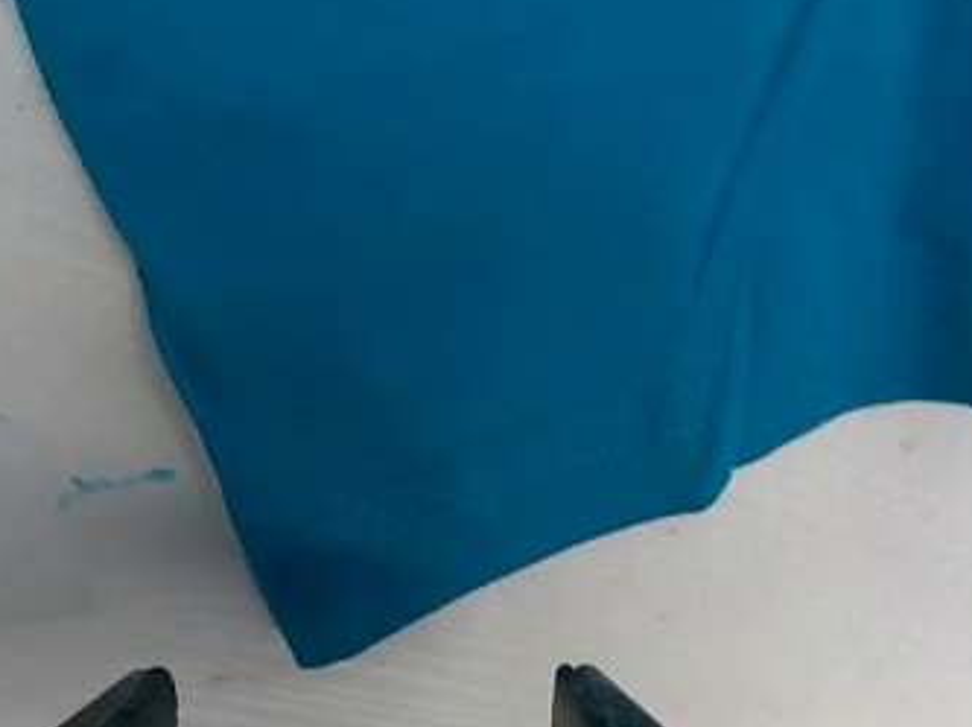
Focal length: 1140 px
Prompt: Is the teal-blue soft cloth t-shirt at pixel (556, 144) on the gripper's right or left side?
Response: right

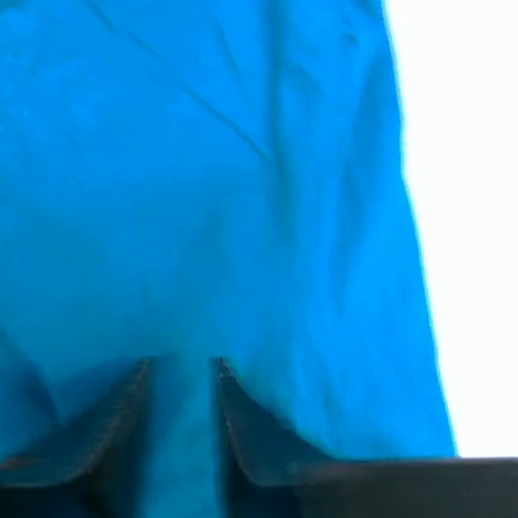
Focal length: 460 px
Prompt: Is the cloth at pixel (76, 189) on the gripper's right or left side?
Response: left

